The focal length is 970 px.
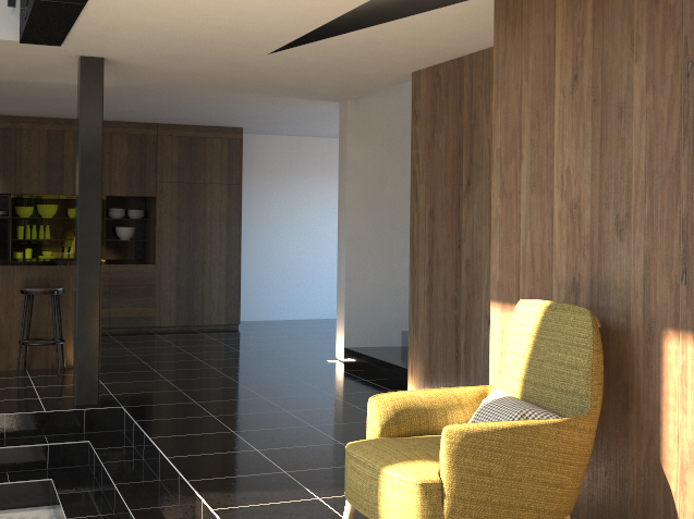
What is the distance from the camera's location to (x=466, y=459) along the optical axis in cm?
368

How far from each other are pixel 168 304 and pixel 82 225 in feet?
17.3

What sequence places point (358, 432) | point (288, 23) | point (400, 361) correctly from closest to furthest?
point (288, 23)
point (358, 432)
point (400, 361)

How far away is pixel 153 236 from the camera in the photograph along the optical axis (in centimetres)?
1273

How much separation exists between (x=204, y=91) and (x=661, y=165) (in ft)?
20.4

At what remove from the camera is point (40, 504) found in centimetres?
676

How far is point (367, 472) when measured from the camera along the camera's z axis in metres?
3.87

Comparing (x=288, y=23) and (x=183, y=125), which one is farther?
(x=183, y=125)

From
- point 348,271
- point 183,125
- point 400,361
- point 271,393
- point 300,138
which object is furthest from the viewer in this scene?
point 300,138

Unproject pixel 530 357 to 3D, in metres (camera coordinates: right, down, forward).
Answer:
(0.81, 0.43, 4.27)

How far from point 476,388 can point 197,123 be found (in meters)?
8.65

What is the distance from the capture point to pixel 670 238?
3871 mm

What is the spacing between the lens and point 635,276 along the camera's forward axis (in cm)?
407

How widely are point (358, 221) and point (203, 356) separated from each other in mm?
2199

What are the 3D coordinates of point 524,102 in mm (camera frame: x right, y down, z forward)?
(904, -798, 4869)

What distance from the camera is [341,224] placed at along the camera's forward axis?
1002cm

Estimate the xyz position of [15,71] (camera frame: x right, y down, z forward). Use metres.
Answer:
(-2.83, -1.61, 8.24)

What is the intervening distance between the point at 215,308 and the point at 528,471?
944cm

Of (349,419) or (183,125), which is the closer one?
(349,419)

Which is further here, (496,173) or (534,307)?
(496,173)

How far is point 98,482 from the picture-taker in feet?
21.8

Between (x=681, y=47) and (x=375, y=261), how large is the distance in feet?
20.8

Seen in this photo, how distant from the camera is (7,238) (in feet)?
41.4
